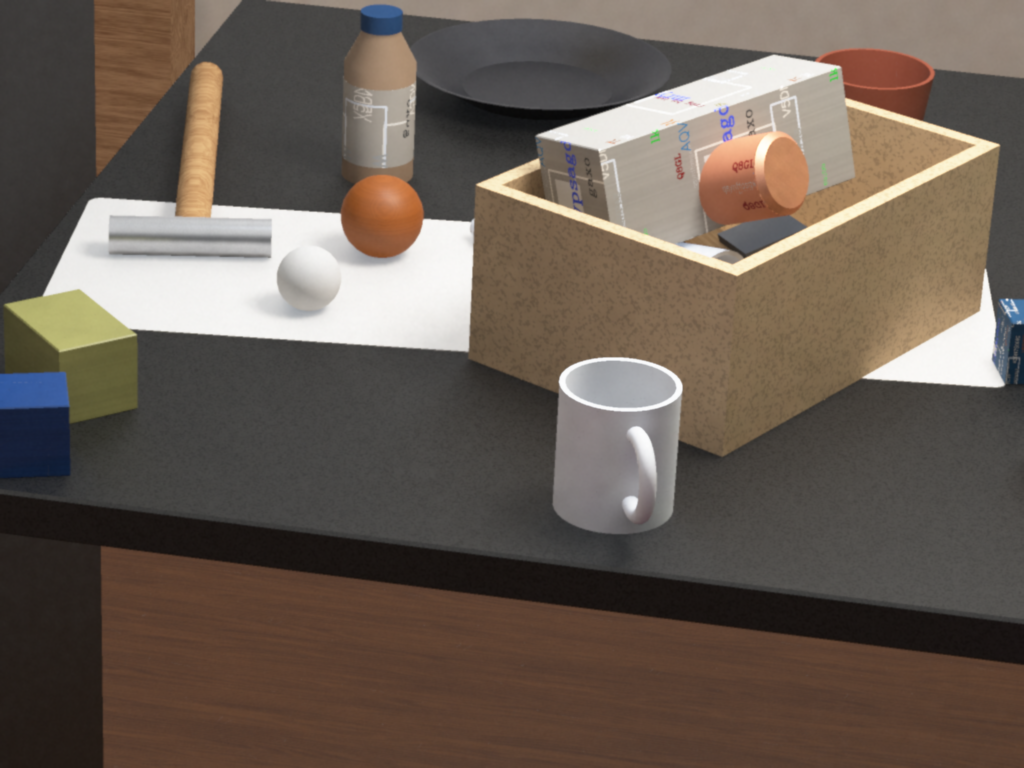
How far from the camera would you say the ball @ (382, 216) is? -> 2.1 meters.
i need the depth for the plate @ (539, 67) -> 2.5 meters.
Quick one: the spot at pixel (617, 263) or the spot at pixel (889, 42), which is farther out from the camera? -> The spot at pixel (889, 42).
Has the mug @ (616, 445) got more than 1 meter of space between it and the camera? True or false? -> True.
